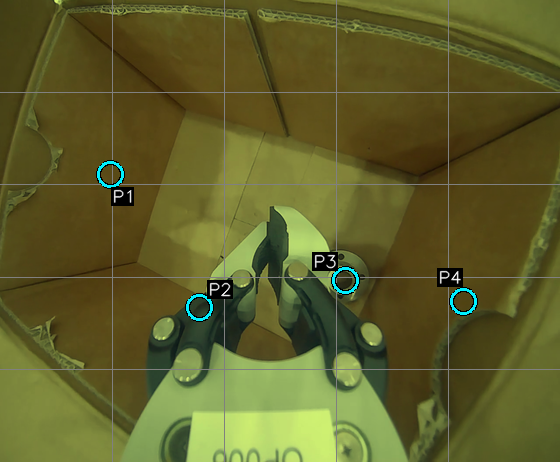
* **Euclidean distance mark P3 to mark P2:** 18.7 cm
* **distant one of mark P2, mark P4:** mark P4
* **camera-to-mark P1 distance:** 20.5 cm
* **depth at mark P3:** 22.4 cm
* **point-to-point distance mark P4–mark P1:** 29.4 cm
